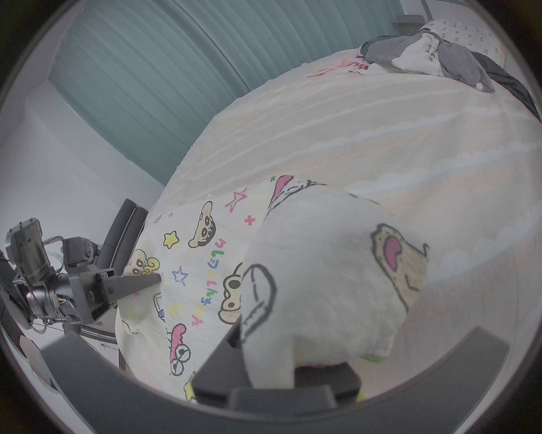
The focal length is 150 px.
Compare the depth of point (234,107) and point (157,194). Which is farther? point (157,194)
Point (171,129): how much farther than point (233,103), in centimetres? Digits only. 31.8
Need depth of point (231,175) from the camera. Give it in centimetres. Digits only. 23.9
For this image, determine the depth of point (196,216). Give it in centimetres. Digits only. 19.4
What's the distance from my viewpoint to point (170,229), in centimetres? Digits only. 20.3
